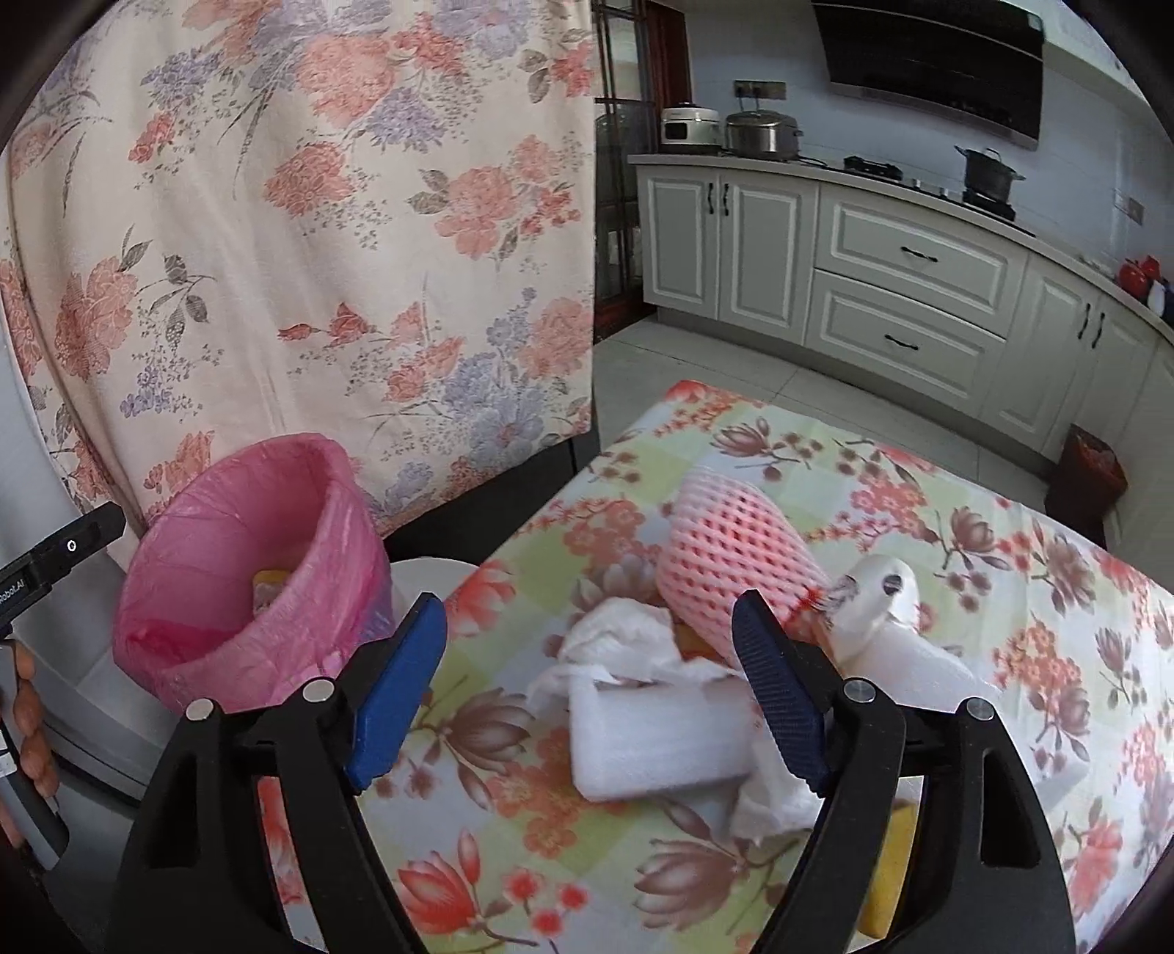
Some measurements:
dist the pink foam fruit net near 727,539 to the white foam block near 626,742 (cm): 10.8
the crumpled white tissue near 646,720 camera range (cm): 18.2
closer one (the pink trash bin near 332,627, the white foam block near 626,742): white foam block
